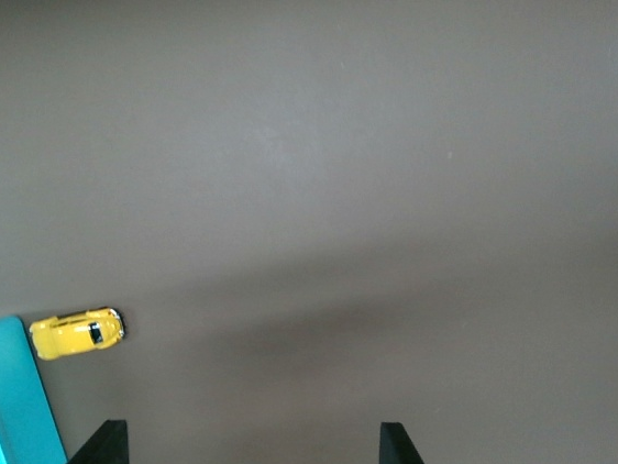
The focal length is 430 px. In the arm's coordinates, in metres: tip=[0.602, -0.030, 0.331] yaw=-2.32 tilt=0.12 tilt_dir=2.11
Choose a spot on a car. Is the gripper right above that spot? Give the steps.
Car: at (77, 333)
Spot straight below the gripper: (283, 263)
Gap right in the picture ~ -0.238 m
Gap up in the picture ~ -0.072 m
Picture right, in the arm's axes = (cos(yaw), sin(yaw)) = (cos(-2.32), sin(-2.32)) = (-0.681, -0.732)
Picture up, in the arm's axes = (-sin(yaw), cos(yaw)) = (0.732, -0.681)
Move = gap right * picture right + gap up * picture up = -0.238 * (-0.681, -0.732) + (-0.072) * (0.732, -0.681) = (0.109, 0.223) m
Target = tip + move = (0.602, -0.030) + (0.109, 0.223) = (0.711, 0.193) m
Length of the move = sqrt(0.109**2 + 0.223**2) = 0.248 m
Lined up (within 0.02 m)? 0.248 >= 0.02, so no
